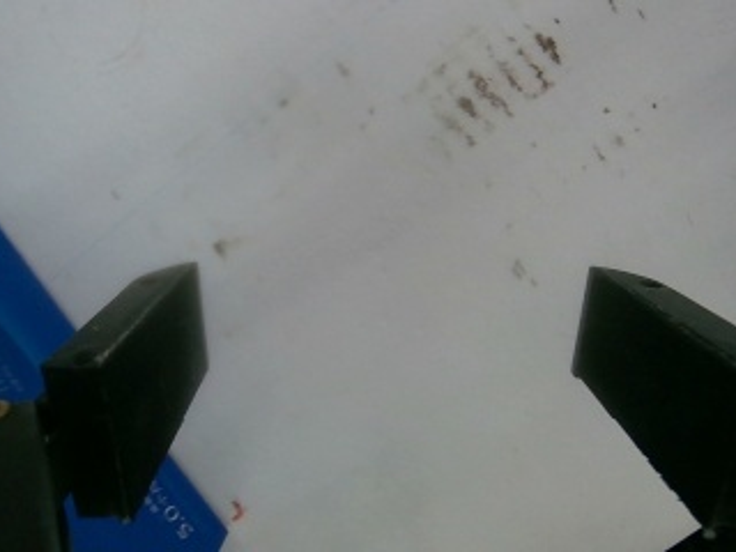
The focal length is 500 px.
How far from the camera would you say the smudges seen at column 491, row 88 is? 237 millimetres
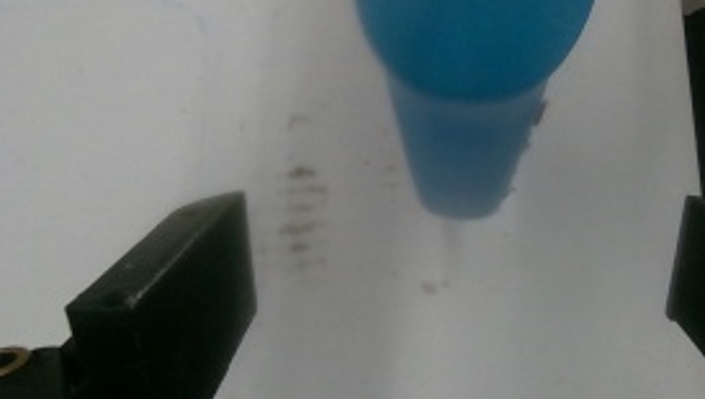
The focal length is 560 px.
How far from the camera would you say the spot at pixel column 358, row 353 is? 322 millimetres
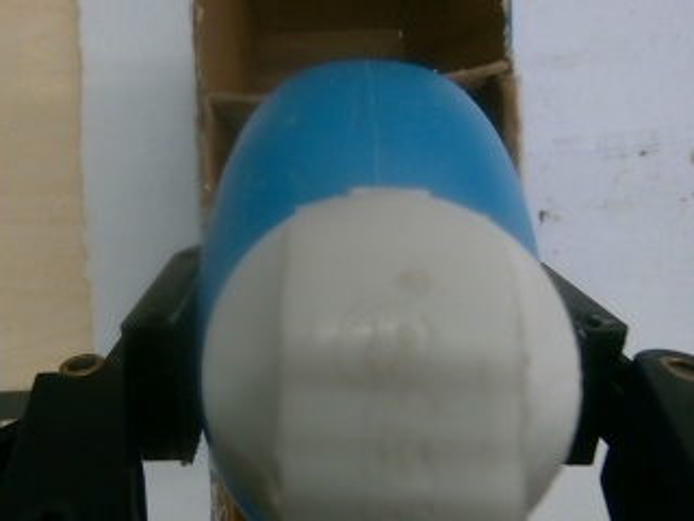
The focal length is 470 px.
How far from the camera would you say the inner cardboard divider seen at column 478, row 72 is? 148 millimetres
